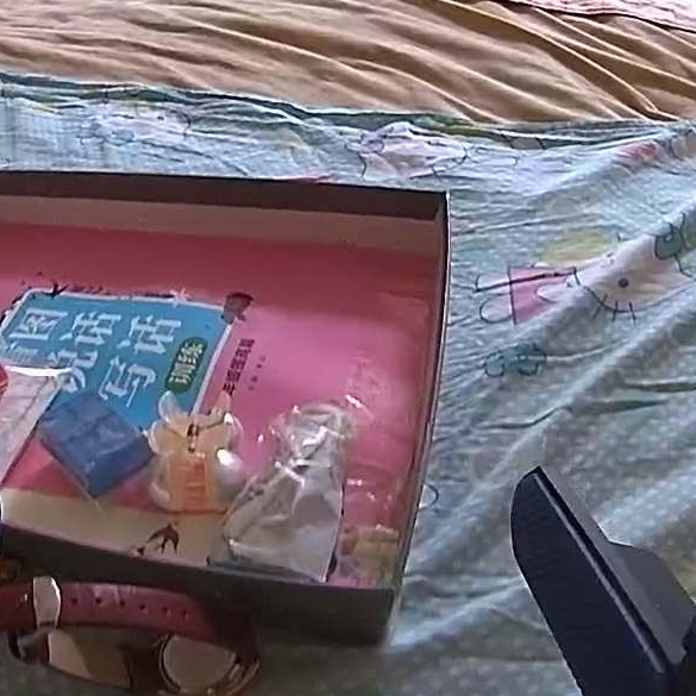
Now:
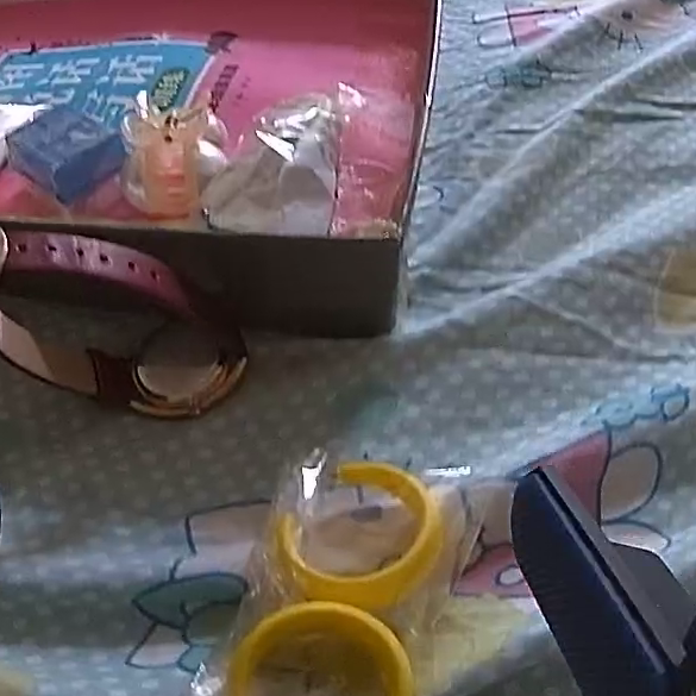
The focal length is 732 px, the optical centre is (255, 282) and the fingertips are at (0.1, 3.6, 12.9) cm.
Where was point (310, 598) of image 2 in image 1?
out of view
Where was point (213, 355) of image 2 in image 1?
[230, 658]
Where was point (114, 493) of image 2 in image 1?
out of view
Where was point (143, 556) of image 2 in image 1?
out of view
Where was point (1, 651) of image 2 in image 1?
out of view
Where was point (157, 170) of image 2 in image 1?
[180, 476]
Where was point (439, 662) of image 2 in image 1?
out of view
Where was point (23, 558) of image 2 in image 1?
out of view
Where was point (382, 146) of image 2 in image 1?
[385, 447]
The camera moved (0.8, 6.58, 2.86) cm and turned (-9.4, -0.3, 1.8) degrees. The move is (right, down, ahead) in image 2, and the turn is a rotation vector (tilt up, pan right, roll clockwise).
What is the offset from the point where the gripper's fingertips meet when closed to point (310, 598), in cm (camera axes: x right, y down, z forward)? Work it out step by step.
Same point in image 1: out of view, so can't triangulate
Depth ≈ 14.3 cm
Right of the camera ≈ 1.1 cm
Down from the camera ≈ 6.6 cm
From the fingertips = (right, down, depth) - fingertips = (1.1, 6.6, 14.3) - (0.1, 3.6, 12.9) = (1.0, 3.0, 1.4) cm
Would the fingertips close on that exact spot? no
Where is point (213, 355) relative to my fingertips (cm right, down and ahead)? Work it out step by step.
Same point in image 1: (230, 658)
Lens distortion: too large to triangulate
Depth ≈ 21.0 cm
Right of the camera = (x - centre x) * depth / focal length = (213 - 255) * 21.0 / 732 = -1.2 cm
Down from the camera = (y - centre y) * depth / focal length = (355 - 282) * 21.0 / 732 = 2.1 cm
From the fingertips = (right, down, depth) - fingertips = (-1.2, 2.1, 21.0) - (0.1, 3.6, 12.9) = (-1.3, -1.5, 8.1) cm
Would the fingertips close on that exact spot? no
